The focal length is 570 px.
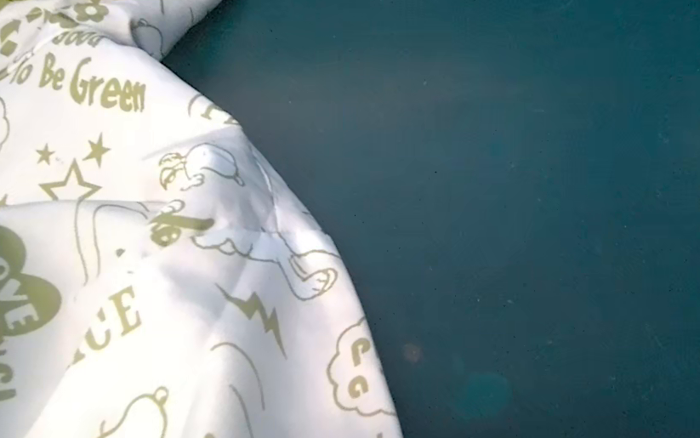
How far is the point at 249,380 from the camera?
0.156 metres

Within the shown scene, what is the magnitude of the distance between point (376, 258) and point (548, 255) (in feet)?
0.219

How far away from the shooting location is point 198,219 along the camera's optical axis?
19.8 cm

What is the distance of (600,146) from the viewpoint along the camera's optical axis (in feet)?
0.795

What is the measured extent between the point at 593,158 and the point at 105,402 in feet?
0.646

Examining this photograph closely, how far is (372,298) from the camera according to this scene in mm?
215

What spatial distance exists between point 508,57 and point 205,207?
17.6 cm

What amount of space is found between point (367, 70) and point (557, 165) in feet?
0.372

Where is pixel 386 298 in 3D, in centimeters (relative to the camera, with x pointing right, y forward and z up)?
(1.5, 21.3, -2.8)

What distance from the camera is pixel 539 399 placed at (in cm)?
17.5

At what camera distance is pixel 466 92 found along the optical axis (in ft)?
0.924

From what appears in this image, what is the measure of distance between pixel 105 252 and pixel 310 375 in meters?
0.071

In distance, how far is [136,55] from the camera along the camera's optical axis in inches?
10.71

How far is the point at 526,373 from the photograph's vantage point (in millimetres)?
182

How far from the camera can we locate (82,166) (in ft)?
0.875

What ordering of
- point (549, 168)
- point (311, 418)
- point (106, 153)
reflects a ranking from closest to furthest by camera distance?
1. point (311, 418)
2. point (549, 168)
3. point (106, 153)

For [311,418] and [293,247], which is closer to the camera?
[311,418]

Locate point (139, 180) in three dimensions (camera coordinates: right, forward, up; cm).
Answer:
(-7.5, 24.0, 1.3)

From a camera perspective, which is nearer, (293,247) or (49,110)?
(293,247)

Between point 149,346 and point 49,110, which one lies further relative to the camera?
point 49,110

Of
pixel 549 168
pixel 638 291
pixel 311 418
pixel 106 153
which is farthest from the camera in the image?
pixel 106 153

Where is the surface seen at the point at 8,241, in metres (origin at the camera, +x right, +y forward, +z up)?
(-0.095, 0.192, -0.007)

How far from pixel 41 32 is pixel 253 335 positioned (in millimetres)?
210
